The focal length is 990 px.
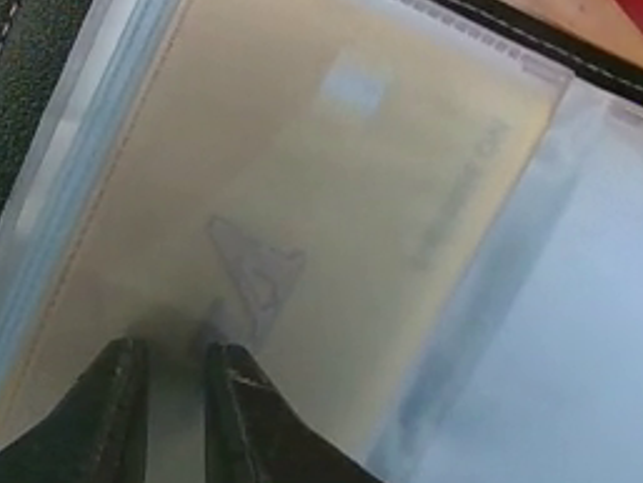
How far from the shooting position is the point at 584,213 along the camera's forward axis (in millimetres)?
156

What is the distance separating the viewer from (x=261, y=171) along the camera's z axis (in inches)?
5.65

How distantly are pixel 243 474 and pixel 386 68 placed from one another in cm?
6.9

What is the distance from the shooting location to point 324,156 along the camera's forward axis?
14.4 centimetres

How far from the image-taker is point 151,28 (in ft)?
0.446

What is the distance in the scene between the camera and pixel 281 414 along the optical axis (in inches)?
4.36

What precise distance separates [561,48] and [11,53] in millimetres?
83

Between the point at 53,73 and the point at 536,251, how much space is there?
0.078 meters

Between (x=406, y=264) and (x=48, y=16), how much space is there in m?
0.064

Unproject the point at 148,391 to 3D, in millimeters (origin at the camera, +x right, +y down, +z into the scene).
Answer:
(-27, 23, 150)

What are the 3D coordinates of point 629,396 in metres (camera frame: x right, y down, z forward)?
(0.050, 0.025, 0.168)

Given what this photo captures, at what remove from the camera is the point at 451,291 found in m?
0.155

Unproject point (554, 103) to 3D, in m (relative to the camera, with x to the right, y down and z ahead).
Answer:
(0.033, -0.020, 0.148)

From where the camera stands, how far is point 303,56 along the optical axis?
14.0cm

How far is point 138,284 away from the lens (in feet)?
0.478

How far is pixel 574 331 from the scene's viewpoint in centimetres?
16.2

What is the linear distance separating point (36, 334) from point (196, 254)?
27 mm

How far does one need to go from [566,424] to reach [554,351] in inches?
0.54
